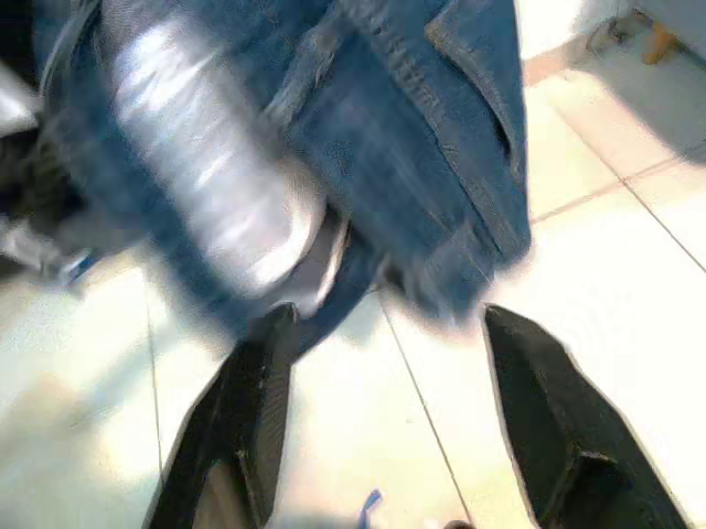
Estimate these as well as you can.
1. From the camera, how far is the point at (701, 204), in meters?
Looks like 0.857 meters.
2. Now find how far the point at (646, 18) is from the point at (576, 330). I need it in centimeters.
~72.8 centimeters
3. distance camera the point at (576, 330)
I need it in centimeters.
Maybe 83.2 centimeters.
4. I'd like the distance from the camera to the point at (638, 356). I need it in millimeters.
Its depth is about 790 millimeters.
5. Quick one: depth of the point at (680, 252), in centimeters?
Estimated at 83.6 centimeters.
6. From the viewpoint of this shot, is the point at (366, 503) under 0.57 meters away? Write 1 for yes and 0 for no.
0
